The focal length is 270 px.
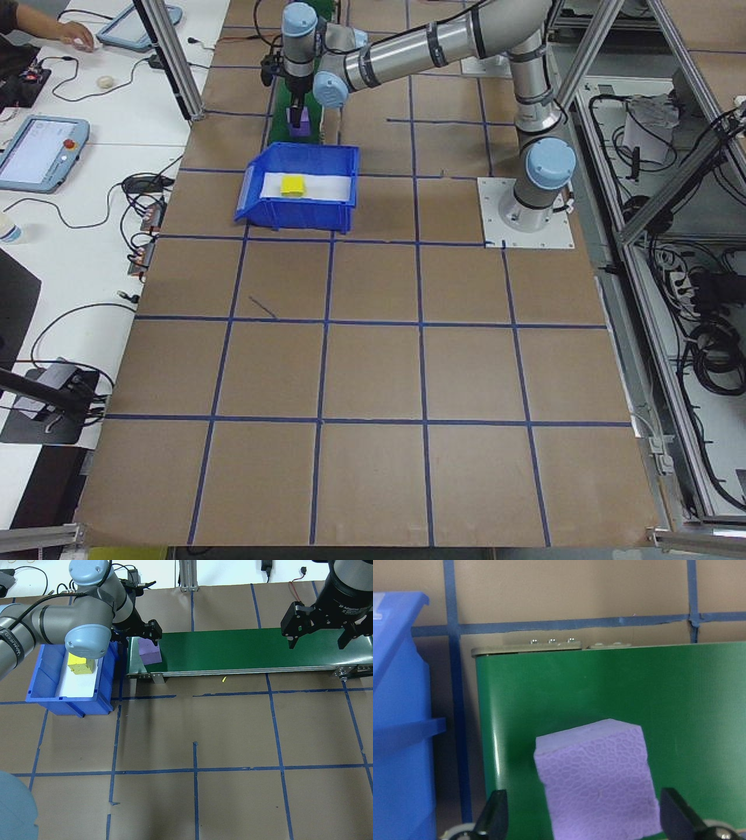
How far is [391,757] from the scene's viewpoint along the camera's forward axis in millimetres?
171

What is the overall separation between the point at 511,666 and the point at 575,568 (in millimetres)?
138

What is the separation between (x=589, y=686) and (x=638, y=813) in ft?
0.296

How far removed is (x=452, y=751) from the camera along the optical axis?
0.260 metres

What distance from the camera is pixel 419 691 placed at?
22.5 centimetres

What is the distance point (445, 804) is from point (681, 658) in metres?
0.247

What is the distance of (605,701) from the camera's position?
0.199 m

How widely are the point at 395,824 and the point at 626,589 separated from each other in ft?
0.902

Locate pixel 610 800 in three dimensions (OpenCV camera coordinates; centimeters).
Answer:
(2.7, 5.5, 14.9)

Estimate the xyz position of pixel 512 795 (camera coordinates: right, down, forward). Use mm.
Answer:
(-36, 67, 192)

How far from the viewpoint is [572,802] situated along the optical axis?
0.484ft

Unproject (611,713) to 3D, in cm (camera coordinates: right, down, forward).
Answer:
(3.6, 1.0, 19.9)

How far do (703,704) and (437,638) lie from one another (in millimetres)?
240

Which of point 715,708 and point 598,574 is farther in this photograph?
point 598,574

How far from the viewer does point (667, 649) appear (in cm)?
20.0

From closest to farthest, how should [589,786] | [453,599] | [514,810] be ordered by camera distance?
[589,786] < [514,810] < [453,599]

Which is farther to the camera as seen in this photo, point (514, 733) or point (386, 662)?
point (514, 733)

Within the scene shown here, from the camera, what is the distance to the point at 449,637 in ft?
0.847

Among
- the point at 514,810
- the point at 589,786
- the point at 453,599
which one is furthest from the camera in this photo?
the point at 453,599

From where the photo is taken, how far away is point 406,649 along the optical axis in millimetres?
202

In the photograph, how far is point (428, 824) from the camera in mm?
231

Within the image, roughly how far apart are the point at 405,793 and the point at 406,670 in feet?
0.295

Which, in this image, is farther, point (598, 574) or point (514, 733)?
point (598, 574)
